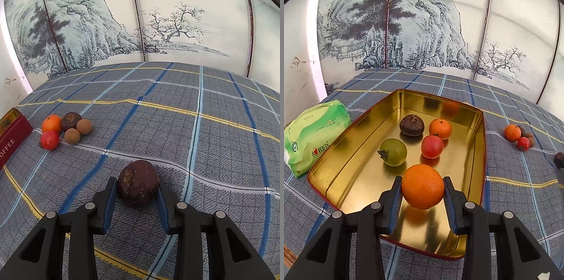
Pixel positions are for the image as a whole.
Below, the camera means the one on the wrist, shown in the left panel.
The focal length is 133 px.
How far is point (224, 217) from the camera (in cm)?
6.1
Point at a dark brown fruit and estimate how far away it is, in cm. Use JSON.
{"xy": [137, 186], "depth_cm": 10.1}
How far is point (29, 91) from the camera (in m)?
0.835
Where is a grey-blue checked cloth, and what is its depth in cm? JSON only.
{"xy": [177, 129], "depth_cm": 17.4}
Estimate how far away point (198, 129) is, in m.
0.168
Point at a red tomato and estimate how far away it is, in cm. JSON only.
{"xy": [49, 140], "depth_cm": 16.9}
